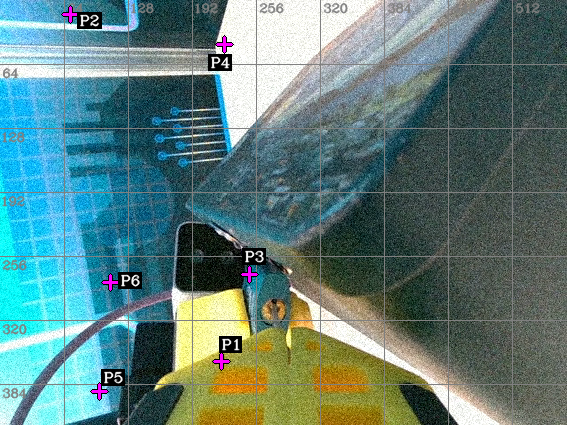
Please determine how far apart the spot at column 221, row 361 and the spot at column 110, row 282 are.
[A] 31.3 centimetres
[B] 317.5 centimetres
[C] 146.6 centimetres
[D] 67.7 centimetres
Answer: D
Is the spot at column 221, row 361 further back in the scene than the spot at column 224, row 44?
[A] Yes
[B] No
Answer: B
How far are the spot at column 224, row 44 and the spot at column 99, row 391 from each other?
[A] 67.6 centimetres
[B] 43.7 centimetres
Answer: A
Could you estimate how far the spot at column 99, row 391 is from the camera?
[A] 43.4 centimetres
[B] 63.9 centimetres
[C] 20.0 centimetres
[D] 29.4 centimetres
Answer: B
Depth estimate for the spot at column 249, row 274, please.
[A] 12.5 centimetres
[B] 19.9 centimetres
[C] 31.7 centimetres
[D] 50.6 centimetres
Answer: A
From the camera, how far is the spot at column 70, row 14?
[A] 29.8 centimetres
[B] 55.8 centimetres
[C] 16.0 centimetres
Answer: B
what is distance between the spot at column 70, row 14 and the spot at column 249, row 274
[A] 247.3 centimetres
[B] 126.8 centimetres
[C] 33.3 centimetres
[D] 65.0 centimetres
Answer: D
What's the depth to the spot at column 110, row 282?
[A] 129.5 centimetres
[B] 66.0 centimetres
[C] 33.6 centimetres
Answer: B
